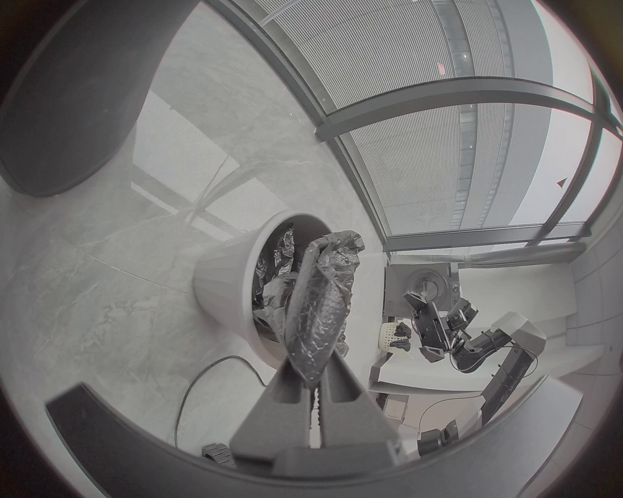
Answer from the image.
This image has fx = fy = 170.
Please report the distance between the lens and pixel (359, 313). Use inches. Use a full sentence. The distance from the camera to pixel (359, 313) is 42.9 in.
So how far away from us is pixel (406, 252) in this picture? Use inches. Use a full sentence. Relative to the camera, pixel (406, 252) sits at a depth of 73.1 in.
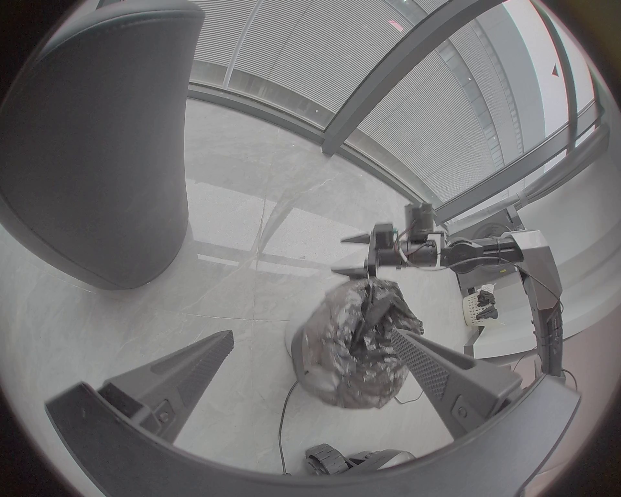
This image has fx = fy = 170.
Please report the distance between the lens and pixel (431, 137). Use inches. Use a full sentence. The distance from the camera to pixel (431, 137) is 32.5 in.
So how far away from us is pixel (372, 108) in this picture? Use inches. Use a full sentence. Relative to the camera, pixel (372, 108) sits at a depth of 24.4 in.
